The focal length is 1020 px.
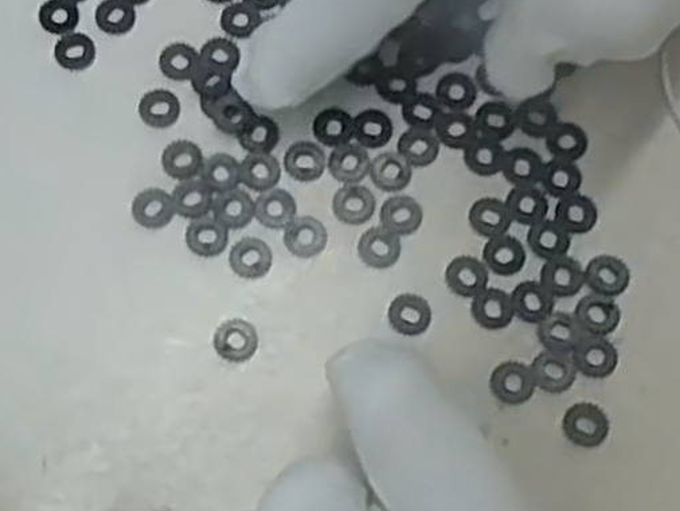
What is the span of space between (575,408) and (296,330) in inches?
2.78

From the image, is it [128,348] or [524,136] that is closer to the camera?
[128,348]

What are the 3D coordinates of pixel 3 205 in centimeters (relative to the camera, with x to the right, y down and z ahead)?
(-8.7, -1.3, 25.9)

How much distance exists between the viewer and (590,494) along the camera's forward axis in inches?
9.77

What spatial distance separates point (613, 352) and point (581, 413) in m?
0.017

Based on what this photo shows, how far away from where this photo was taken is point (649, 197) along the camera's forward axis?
27.3 cm

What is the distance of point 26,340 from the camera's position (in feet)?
0.819

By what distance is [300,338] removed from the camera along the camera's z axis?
0.841ft

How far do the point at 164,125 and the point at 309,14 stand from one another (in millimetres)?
50

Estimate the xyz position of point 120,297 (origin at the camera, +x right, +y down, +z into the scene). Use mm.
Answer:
(-56, 11, 255)

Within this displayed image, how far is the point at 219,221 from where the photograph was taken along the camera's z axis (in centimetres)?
26.2

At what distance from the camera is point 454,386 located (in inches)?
10.07

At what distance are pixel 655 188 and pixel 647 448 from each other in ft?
0.222

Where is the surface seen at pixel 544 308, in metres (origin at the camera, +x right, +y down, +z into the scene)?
(0.051, 0.014, 0.263)

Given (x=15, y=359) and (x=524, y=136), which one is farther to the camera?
(x=524, y=136)

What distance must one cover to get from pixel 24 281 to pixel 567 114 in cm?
14.8

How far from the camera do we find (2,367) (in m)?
0.247

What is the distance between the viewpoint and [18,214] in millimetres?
258

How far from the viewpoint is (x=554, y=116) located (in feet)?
0.915

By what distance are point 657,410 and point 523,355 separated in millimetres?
34
